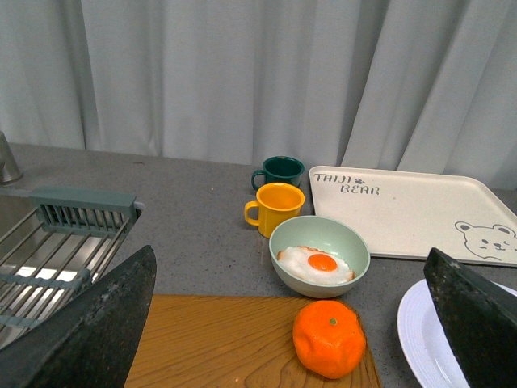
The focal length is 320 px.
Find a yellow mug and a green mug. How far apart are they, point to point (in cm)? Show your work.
Yellow mug: pixel (279, 202), depth ≈ 52.9 cm
Green mug: pixel (284, 165), depth ≈ 61.3 cm
Offset in the image plane ≈ 7.1 cm
Depth offset = 61.3 − 52.9 = 8.4 cm
Total distance = √(offset in the image plane² + depth offset²) = √(7.1² + 8.4²) = 11.0 cm
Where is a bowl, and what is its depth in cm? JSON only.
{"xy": [321, 234], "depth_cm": 48.0}
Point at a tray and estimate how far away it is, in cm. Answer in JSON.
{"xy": [405, 213], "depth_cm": 59.9}
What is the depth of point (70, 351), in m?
0.06
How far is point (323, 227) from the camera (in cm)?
47.8
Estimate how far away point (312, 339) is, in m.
0.31
